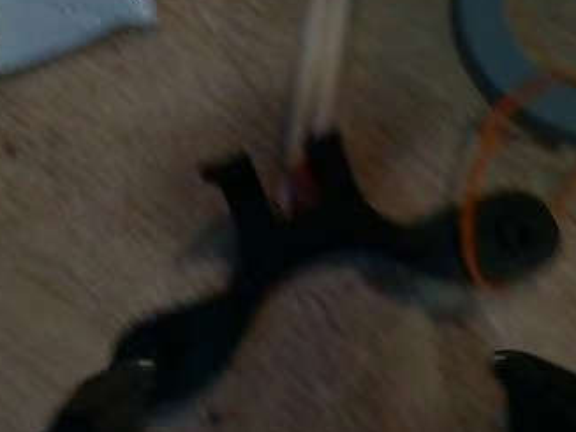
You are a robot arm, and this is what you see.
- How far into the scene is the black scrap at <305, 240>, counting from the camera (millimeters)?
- Around 180 mm
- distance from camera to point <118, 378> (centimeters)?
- Around 10.2 cm
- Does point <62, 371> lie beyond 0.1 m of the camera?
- Yes
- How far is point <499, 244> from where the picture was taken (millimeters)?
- Around 170 mm
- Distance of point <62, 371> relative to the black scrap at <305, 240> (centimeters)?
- Around 7.4 cm
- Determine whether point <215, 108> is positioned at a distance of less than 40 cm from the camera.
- Yes
